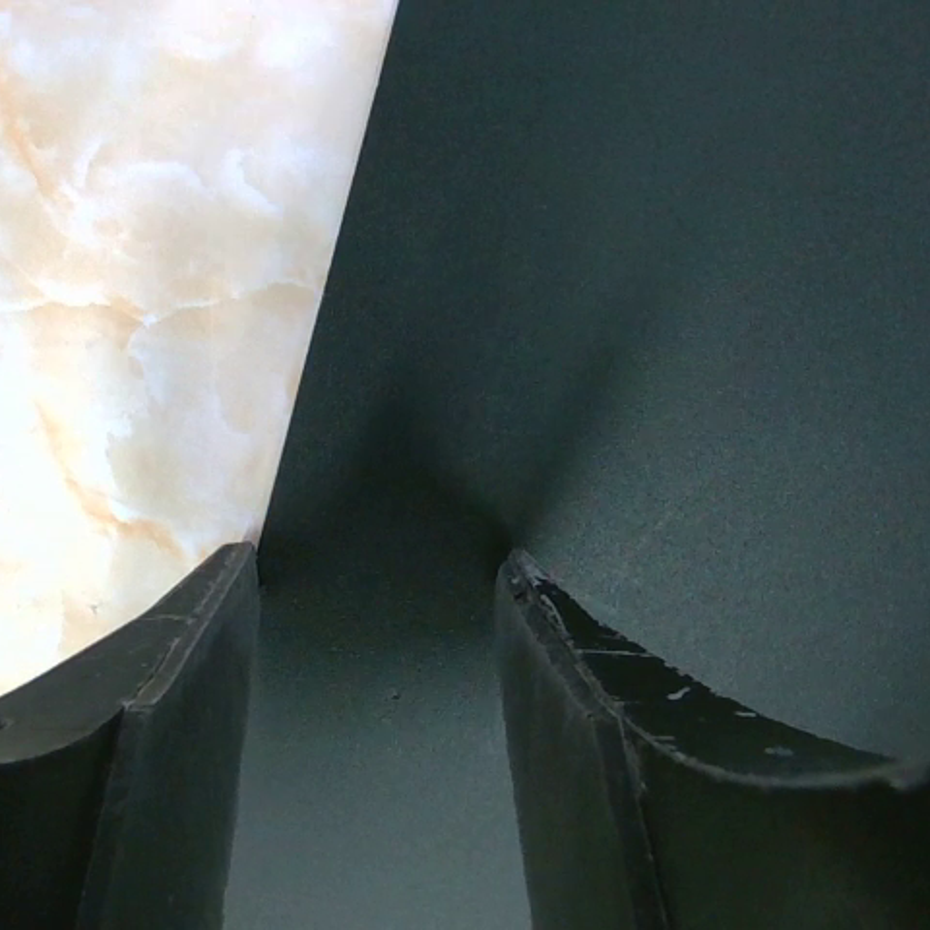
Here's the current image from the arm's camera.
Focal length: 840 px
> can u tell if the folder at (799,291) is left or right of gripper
right
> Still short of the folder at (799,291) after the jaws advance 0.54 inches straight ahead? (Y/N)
Y
